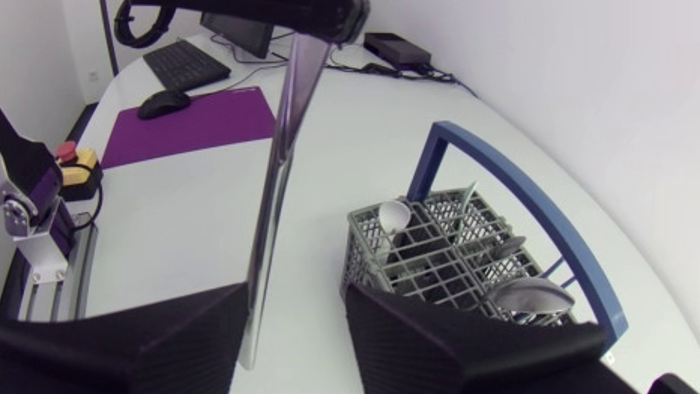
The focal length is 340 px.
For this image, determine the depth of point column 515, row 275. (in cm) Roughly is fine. ~26 cm
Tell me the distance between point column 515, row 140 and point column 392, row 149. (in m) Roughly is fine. ~0.32 m
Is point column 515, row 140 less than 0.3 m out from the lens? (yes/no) no
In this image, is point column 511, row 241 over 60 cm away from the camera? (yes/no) no
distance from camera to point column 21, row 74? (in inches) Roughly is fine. ~47 in
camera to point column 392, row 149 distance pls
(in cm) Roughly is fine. ~62 cm
